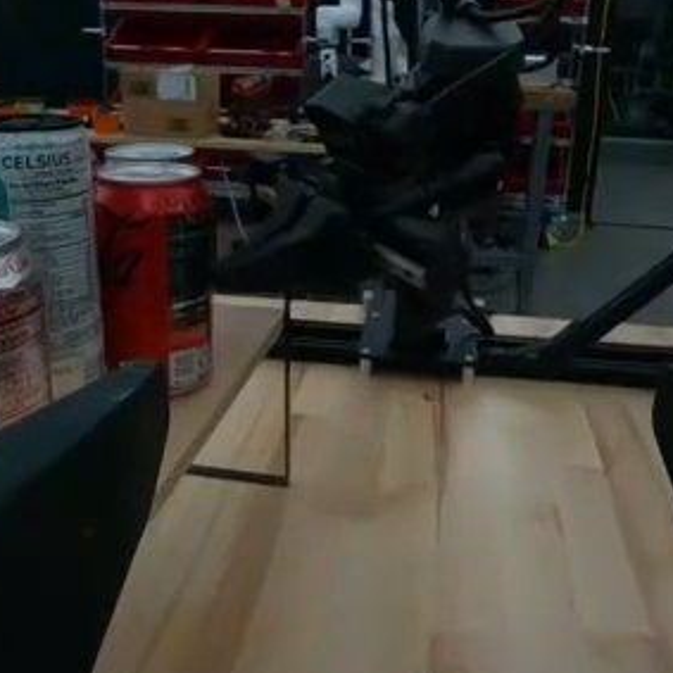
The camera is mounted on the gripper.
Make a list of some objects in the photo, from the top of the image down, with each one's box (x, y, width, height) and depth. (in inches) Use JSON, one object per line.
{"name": "red storage bin", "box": [107, 17, 102, 47], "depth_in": 146.3}
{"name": "red storage bin", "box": [207, 21, 97, 48], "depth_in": 146.3}
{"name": "cardboard box", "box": [121, 67, 100, 71], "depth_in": 109.3}
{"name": "red soda can", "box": [95, 162, 121, 233], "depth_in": 15.3}

